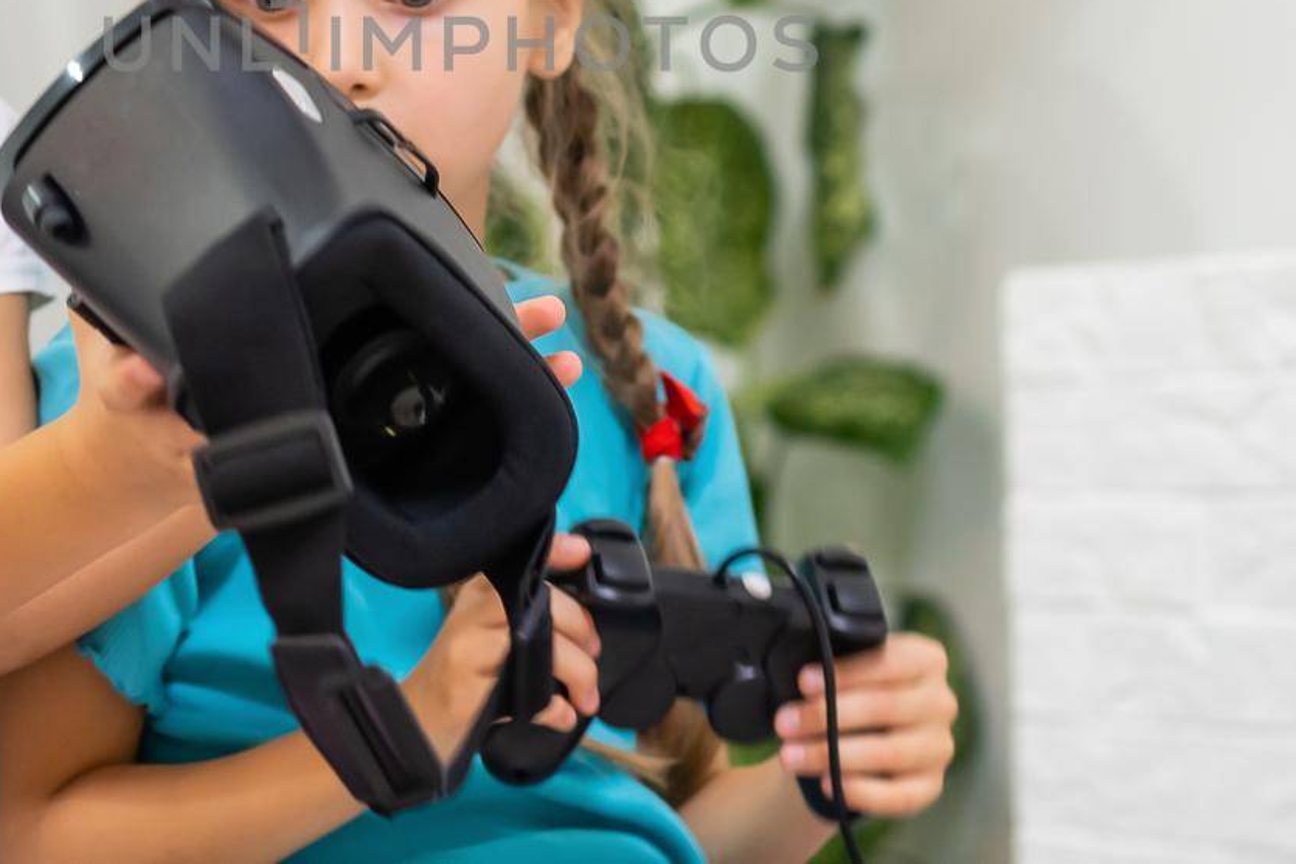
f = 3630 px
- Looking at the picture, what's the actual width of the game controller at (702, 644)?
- Best guess: 0.148 meters.
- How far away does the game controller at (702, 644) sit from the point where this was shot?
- The game controller at (702, 644) sits about 1.267 meters away.
